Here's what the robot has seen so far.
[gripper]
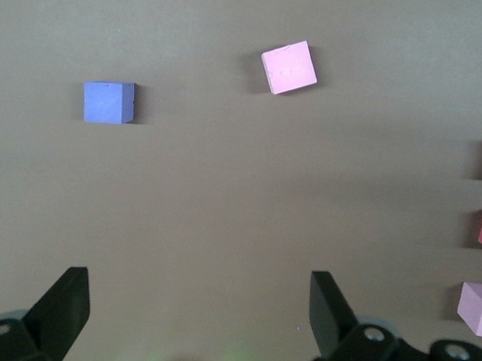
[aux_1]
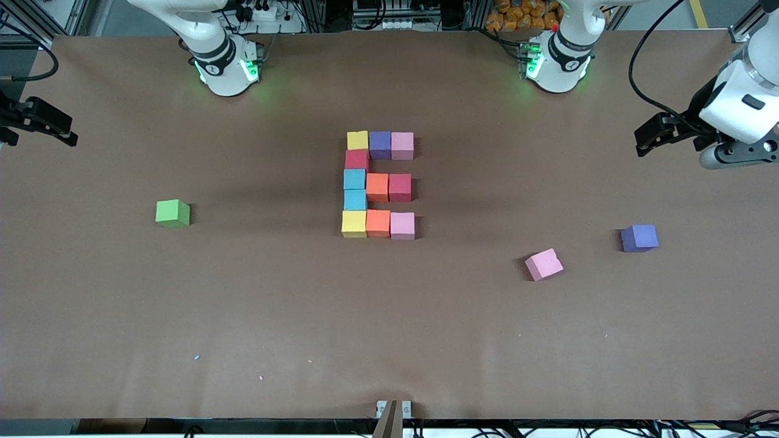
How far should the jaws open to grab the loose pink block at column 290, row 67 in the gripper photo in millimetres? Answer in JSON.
{"result_mm": 65}
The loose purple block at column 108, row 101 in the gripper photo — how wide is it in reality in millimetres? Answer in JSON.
{"result_mm": 75}
